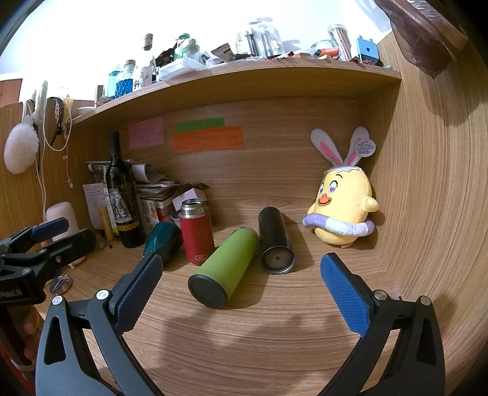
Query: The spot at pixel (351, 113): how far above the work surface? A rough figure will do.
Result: It's 32 cm up.
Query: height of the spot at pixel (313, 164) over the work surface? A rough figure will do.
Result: Its height is 17 cm.
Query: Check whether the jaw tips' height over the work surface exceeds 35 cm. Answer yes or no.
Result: no
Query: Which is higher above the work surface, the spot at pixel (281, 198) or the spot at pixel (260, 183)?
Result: The spot at pixel (260, 183) is higher.
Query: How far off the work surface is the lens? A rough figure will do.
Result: It's 23 cm up.
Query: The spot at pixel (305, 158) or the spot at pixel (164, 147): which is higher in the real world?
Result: The spot at pixel (164, 147) is higher.
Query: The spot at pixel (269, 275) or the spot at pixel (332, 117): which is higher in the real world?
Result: The spot at pixel (332, 117) is higher.
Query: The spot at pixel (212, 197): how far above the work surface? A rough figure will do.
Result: Its height is 8 cm.
